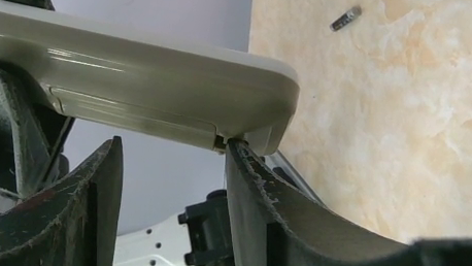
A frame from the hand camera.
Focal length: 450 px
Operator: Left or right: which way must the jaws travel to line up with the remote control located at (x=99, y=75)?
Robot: Measured against the claw, the remote control located at (x=99, y=75) lies left.
